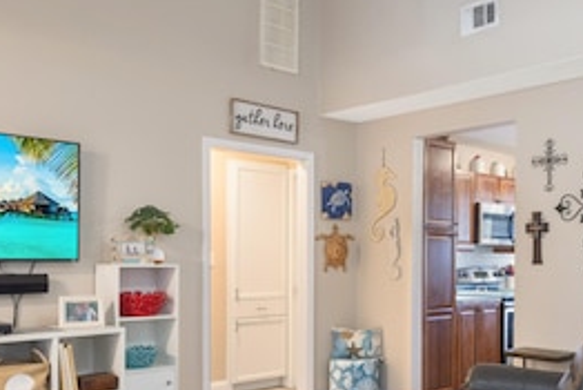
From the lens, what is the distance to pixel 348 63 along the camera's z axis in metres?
5.49

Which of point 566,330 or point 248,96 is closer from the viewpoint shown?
point 566,330

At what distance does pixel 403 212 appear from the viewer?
5501mm

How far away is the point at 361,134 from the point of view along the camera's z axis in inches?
234

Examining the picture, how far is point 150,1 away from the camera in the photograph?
484cm

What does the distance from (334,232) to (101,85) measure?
2.15 metres

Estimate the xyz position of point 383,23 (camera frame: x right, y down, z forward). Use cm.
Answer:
(74, -130, 521)

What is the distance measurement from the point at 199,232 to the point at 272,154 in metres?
0.92

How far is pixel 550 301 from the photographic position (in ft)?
14.1

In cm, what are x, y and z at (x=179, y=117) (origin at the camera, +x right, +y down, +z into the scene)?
(-74, -52, 490)

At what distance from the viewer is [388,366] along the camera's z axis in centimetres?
548

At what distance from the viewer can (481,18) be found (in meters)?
4.44

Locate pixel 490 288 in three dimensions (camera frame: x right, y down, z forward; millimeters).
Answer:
(1999, 934, 6301)

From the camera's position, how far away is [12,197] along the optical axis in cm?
410

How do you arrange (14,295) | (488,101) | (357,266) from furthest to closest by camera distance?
(357,266) → (488,101) → (14,295)

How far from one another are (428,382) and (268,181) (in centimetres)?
254

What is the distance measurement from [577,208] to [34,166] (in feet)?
11.1

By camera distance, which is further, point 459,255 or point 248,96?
point 459,255

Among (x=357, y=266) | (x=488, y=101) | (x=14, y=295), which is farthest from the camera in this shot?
(x=357, y=266)

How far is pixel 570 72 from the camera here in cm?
413

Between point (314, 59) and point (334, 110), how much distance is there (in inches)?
18.3

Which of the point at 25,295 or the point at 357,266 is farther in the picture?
the point at 357,266

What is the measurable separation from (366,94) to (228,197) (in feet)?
6.02
